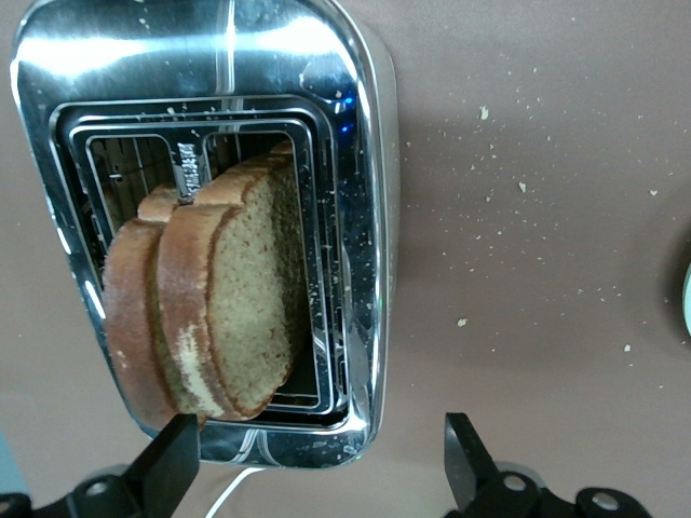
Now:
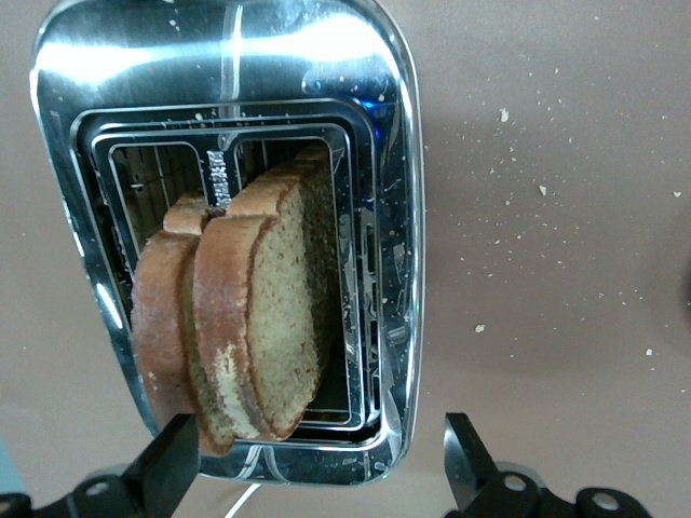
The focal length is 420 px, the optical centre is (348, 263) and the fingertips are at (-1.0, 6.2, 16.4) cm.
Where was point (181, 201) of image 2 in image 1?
[157, 191]
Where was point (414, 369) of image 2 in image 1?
[379, 356]
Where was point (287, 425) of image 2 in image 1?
[253, 405]
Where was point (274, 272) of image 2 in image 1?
[239, 258]
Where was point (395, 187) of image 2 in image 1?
[354, 179]
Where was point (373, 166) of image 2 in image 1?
[333, 160]
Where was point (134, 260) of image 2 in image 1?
[108, 246]
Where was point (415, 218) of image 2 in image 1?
[375, 210]
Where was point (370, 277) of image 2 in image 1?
[335, 266]
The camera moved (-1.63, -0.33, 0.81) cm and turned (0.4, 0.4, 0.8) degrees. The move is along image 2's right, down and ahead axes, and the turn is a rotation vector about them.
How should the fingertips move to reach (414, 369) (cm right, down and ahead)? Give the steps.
In image 1: (379, 356)
Lens distortion: small
Without the rotation = (379, 356) rotated by (-0.4, -0.4, -0.8) degrees = (377, 359)
Parallax in x = 377 − 414 = -37 px
Pixels from centre = 377 − 348 = 29 px
Depth = (focal length × move right − pixels from centre × move ahead) ÷ parallax = (420 × (-1.63) − 29 × 0.81) ÷ (-37) = (-684.6 − 23.49) ÷ (-37) = -708.09 ÷ (-37) = 19.1 cm
Right of the camera = (x − centre x) × depth ÷ focal length = (414 − 348) × 19.1 ÷ 420 = 3.0 cm
Down from the camera = (y − centre y) × depth ÷ focal length = (369 − 263) × 19.1 ÷ 420 = 4.8 cm
Offset = (right, down, depth) − fingertips = (3.0, 4.8, 19.1) − (-1.0, 6.2, 16.4) = (4.0, -1.4, 2.7) cm
If I closed now, would that point be between the fingertips? no
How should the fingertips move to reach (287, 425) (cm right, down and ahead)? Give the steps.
In image 1: (253, 405)
Lens distortion: small
Without the rotation = (253, 405) rotated by (-0.4, -0.4, -0.8) degrees = (252, 410)
Parallax in x = 252 − 287 = -35 px
Pixels from centre = 252 − 348 = -96 px
Depth = (focal length × move right − pixels from centre × move ahead) ÷ parallax = (420 × (-1.63) − (-96) × 0.81) ÷ (-35) = (-684.6 − (-77.76)) ÷ (-35) = -606.84 ÷ (-35) = 17.3 cm
Right of the camera = (x − centre x) × depth ÷ focal length = (287 − 348) × 17.3 ÷ 420 = -2.5 cm
Down from the camera = (y − centre y) × depth ÷ focal length = (425 − 263) × 17.3 ÷ 420 = 6.7 cm
Offset = (right, down, depth) − fingertips = (-2.5, 6.7, 17.3) − (-1.0, 6.2, 16.4) = (-1.5, 0.5, 0.9) cm
If I closed now, would that point be between the fingertips? maybe
